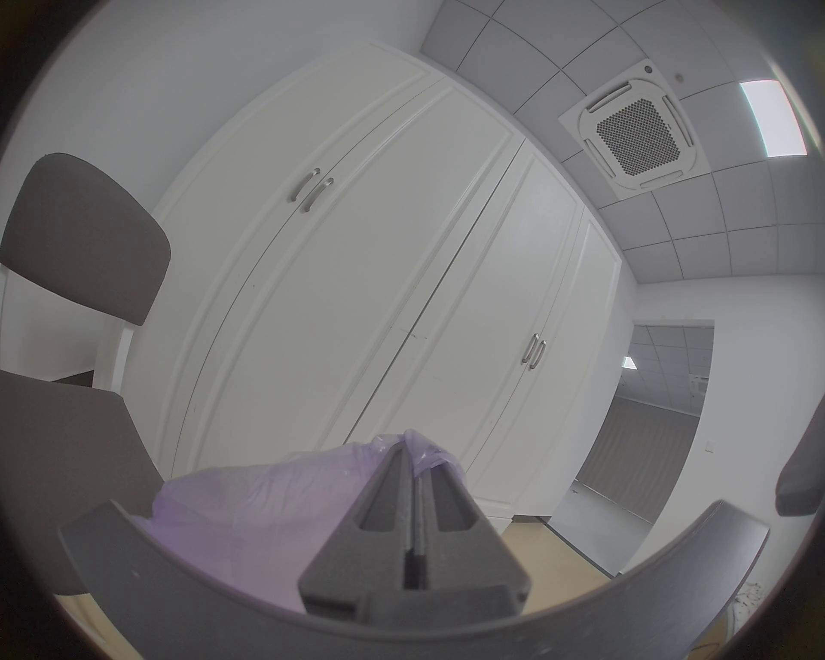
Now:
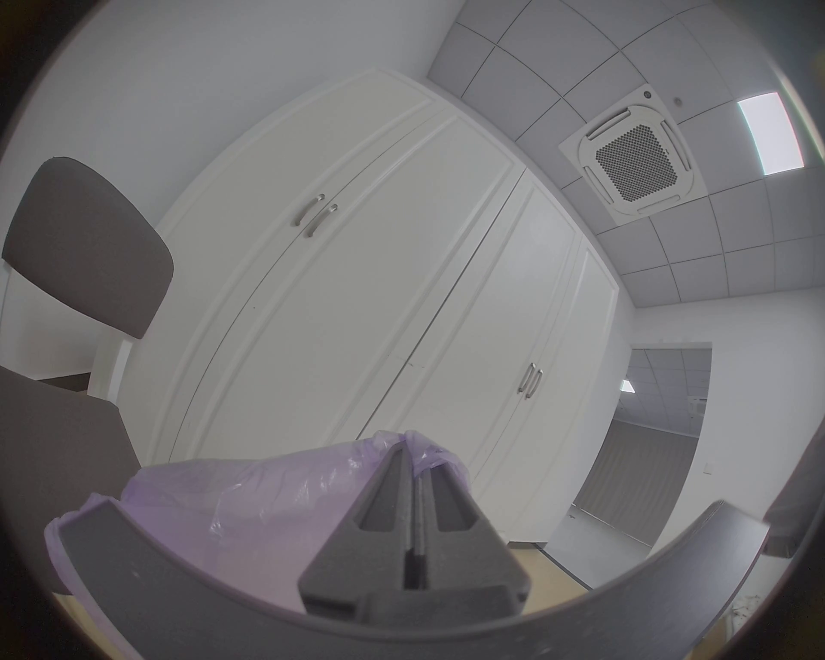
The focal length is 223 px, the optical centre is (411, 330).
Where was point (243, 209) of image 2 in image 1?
[238, 188]
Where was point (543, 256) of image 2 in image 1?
[544, 228]
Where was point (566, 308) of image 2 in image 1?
[568, 281]
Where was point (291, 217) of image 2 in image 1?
[287, 192]
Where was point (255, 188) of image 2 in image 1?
[249, 167]
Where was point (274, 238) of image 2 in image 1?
[270, 215]
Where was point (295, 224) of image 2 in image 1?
[292, 200]
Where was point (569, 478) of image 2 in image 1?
[571, 453]
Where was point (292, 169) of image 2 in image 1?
[285, 146]
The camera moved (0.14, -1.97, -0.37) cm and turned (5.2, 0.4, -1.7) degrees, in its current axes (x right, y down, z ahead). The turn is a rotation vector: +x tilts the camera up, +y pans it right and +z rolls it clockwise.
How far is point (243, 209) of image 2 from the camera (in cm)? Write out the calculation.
Same point in image 1: (238, 188)
Lens distortion: too large to triangulate
Estimated depth ≈ 43.5 cm
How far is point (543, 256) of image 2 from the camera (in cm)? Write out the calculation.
Same point in image 1: (544, 228)
Lens distortion: too large to triangulate
Estimated depth ≈ 71.2 cm
